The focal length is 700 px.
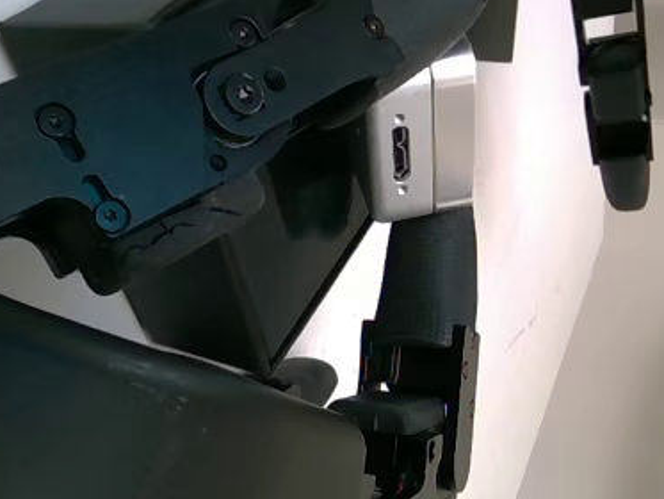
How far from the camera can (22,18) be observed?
131 millimetres

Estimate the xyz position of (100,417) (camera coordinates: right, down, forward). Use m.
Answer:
(-0.021, 0.015, 0.063)

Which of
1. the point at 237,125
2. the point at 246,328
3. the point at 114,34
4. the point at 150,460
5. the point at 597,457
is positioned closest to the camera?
the point at 150,460

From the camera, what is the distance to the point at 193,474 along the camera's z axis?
0.071 metres

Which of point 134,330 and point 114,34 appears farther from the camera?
point 134,330

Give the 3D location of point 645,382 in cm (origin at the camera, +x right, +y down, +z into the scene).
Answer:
(42.2, 17.9, 95.1)

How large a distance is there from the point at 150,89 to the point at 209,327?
0.303 feet

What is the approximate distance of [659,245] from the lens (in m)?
1.079

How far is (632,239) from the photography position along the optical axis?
1094 mm

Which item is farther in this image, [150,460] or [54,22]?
[54,22]

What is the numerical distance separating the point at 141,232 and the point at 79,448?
0.029m

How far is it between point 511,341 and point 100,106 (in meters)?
0.551

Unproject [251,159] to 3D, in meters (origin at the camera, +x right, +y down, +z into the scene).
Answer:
(-0.010, -0.012, 0.091)

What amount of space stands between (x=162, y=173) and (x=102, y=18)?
0.053m

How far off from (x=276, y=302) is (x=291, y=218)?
0.78 inches

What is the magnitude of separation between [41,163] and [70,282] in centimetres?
9.0

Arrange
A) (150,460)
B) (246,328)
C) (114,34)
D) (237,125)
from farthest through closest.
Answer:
1. (246,328)
2. (114,34)
3. (237,125)
4. (150,460)

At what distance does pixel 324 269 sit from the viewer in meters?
0.182

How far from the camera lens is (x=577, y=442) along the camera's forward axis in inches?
35.23

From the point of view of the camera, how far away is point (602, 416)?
0.919 m

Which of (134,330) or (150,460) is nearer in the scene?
(150,460)

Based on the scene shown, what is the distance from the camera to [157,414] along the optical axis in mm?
67

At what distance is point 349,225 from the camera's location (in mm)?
188
